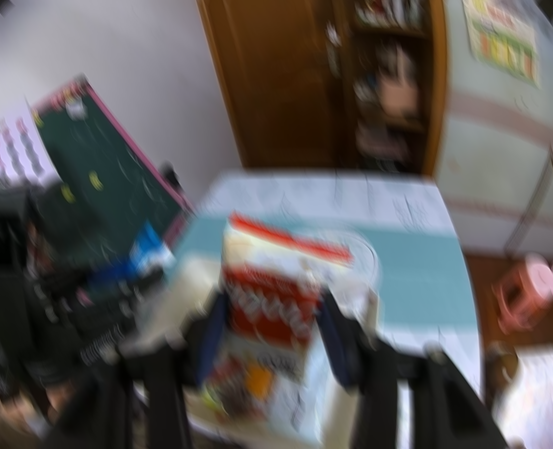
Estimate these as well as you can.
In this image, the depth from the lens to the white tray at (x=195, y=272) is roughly 39.1 centimeters.
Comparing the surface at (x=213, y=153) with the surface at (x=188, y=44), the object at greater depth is the surface at (x=213, y=153).
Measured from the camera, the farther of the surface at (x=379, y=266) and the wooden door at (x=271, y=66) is the wooden door at (x=271, y=66).
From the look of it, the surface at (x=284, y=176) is 67.8 centimeters from the camera.
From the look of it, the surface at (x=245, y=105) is 154.5 centimeters from the camera.
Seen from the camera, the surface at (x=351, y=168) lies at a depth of 161.6 centimeters.
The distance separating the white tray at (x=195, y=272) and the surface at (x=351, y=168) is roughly 149.4 centimeters.
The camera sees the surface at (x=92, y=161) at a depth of 54.8 centimeters.
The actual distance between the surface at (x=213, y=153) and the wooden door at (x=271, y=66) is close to 72.2 centimeters.
